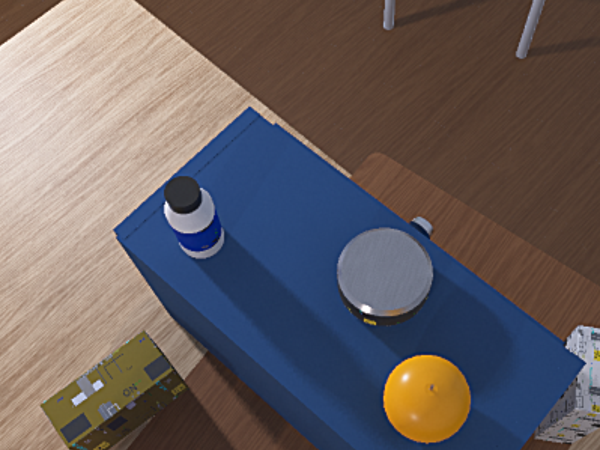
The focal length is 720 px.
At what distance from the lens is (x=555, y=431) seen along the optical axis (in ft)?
2.481

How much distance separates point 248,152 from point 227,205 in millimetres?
62

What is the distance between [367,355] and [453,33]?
160.1 cm

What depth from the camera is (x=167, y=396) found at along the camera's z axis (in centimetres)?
83.3

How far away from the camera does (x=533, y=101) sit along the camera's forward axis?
193.1 cm

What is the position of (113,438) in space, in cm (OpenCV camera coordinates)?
(-21.2, 24.3, 81.9)

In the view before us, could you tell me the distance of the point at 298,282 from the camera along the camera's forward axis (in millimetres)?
668

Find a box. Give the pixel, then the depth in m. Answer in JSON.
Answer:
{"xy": [115, 398], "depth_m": 0.777}

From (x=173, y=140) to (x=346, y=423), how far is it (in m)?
0.546

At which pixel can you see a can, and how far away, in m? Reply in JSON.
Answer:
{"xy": [384, 277], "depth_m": 0.628}

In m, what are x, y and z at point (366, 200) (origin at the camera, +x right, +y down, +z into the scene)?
(0.065, -0.023, 0.702)

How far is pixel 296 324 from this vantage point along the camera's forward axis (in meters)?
0.650

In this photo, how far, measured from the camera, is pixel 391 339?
0.638 meters

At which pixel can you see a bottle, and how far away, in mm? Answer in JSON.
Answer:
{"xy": [193, 217], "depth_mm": 623}

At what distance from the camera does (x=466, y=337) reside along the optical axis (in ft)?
2.081

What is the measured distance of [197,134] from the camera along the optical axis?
1.023 m
